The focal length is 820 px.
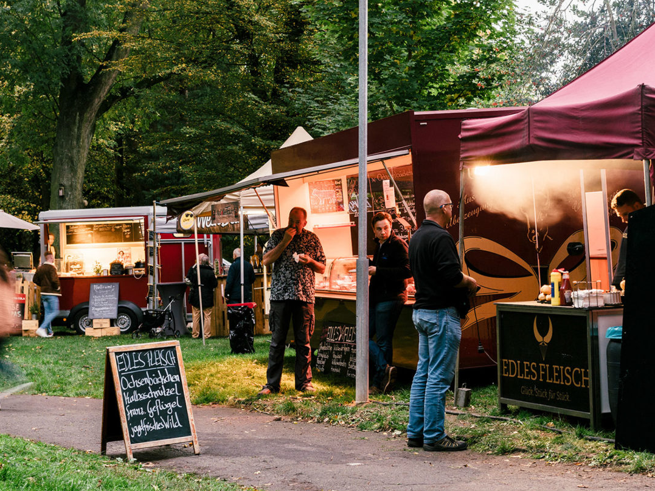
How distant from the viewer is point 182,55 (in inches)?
964

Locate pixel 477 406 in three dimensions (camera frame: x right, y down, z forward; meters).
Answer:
(1.50, 1.61, 8.20)

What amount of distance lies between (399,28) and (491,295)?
9.01 m

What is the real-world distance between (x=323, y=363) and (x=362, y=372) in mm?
2363

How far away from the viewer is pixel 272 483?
19.0 feet

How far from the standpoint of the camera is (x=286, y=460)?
6.53 metres

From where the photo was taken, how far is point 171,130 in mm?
29257

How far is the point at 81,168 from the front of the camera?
2521cm

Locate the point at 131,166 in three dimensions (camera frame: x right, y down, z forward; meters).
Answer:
(-8.42, -3.39, 35.93)

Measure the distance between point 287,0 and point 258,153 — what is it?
14.6 feet

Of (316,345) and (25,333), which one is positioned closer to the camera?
(316,345)

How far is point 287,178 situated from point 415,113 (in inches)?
81.4

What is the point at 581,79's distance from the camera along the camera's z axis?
27.4 ft

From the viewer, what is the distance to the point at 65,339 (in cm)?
1834

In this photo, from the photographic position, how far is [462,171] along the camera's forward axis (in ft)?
25.5

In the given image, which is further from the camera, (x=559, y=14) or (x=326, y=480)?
(x=559, y=14)

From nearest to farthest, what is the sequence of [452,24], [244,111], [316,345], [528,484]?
[528,484] → [316,345] → [452,24] → [244,111]

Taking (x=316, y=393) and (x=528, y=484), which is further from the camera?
(x=316, y=393)

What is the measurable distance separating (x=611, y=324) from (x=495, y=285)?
9.44 ft

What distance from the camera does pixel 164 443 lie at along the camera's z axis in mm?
6753

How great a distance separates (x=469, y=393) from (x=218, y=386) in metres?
4.02

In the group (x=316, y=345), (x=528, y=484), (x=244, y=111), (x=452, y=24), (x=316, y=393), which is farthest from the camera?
(x=244, y=111)

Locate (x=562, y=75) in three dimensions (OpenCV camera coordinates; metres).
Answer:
(4.62, -3.35, 16.01)
